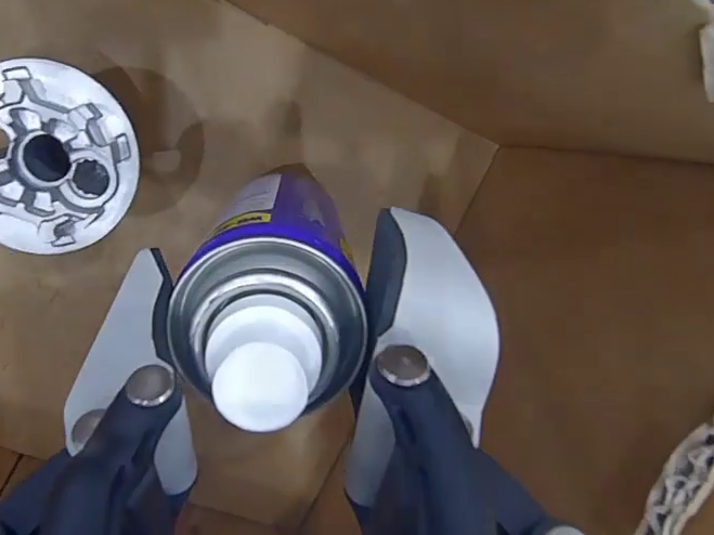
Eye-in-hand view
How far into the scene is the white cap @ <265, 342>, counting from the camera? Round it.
3 in

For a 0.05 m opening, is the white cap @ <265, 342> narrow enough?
yes

